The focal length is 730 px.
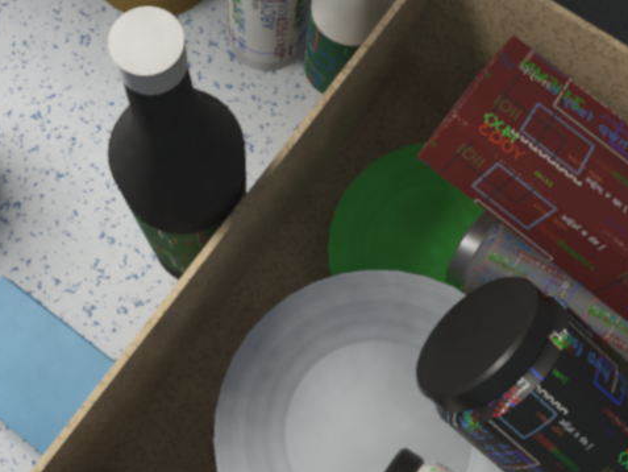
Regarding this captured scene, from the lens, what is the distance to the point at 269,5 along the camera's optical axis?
1.723ft

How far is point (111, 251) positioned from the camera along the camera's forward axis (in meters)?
0.568

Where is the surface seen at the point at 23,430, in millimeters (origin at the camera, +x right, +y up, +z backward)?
(-205, -137, -495)

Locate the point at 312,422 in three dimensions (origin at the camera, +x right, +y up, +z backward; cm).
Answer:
(-0.1, -12.1, -47.3)

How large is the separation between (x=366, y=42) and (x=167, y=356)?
0.239m

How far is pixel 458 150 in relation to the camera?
0.443m

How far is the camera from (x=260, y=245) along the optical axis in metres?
0.542

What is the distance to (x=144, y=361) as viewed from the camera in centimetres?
42.5

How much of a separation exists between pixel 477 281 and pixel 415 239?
0.255 ft

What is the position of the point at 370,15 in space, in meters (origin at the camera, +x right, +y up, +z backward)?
(0.037, 0.146, -0.497)

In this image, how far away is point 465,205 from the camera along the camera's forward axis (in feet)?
1.945

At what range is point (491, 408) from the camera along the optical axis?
0.360 metres

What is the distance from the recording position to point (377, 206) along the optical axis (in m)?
0.581

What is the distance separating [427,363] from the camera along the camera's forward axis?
40.3 cm
